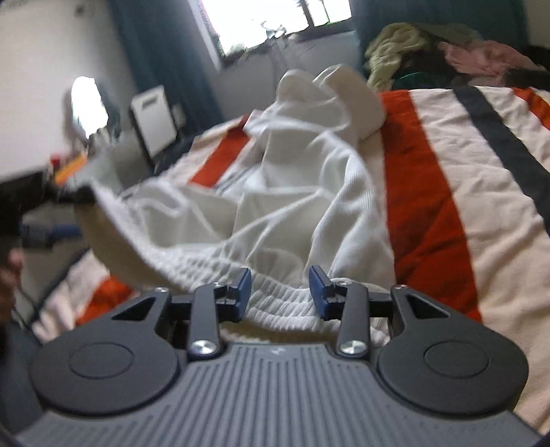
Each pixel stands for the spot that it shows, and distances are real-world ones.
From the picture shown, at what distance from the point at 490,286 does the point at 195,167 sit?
0.61 meters

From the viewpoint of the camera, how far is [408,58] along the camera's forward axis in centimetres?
102.1

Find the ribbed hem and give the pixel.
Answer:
(282,309)

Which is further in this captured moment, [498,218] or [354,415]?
[498,218]

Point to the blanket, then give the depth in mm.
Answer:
(447, 192), 269 mm

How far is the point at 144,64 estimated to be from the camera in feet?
5.39

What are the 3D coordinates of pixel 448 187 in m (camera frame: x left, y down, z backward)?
(-0.216, -0.033, -0.275)

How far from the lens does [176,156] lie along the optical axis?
708 mm

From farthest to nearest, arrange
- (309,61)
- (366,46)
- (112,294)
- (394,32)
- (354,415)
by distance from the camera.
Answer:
(309,61)
(366,46)
(394,32)
(112,294)
(354,415)

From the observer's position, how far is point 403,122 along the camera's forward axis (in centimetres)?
46.6

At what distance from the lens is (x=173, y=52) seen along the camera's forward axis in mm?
1565

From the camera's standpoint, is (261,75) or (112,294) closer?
(112,294)

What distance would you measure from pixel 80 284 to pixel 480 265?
564mm

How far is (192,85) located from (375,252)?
1997 mm

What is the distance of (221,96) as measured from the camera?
1846 mm

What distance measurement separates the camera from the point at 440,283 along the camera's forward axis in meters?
0.18

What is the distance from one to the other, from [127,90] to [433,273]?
7.736 feet

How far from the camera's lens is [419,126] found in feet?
1.43

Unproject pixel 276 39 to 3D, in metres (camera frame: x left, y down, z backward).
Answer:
(0.022, -1.071, -1.312)
